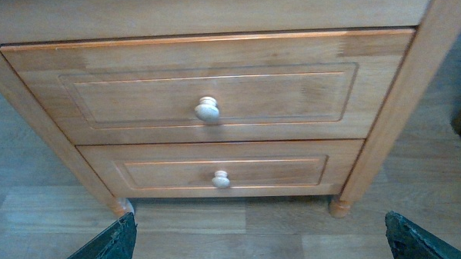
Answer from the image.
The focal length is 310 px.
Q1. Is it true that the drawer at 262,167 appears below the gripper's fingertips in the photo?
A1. no

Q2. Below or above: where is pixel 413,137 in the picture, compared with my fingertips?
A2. above

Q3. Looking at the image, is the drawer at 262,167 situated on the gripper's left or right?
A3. right

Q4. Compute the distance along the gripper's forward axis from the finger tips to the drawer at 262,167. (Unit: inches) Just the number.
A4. 11.1

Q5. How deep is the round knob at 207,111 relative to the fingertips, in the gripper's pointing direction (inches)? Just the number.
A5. 8.4

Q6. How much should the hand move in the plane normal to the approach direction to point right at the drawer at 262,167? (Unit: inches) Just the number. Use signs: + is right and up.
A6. (1.4, -6.4)

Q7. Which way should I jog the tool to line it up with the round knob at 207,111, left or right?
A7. left

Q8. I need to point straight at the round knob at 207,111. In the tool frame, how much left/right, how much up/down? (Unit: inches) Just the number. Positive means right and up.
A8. (-1.3, -2.0)

